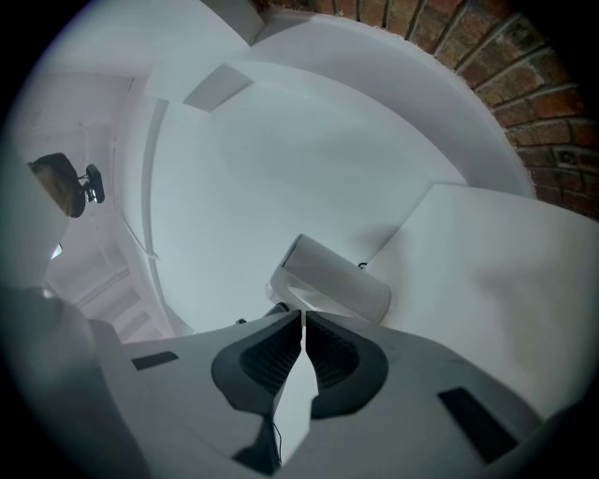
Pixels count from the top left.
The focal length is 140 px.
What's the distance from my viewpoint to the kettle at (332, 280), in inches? The distance between the lens and the kettle at (332, 280) is 10.0 in.
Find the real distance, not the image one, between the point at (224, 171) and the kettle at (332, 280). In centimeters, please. The kettle at (332, 280) lies at a distance from the point at (224, 171) of about 54.2 cm.
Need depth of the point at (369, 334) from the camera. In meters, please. In this image, the depth of the point at (369, 334) is roughly 0.064 m.
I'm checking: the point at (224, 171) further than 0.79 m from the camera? no
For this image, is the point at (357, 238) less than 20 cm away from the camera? no
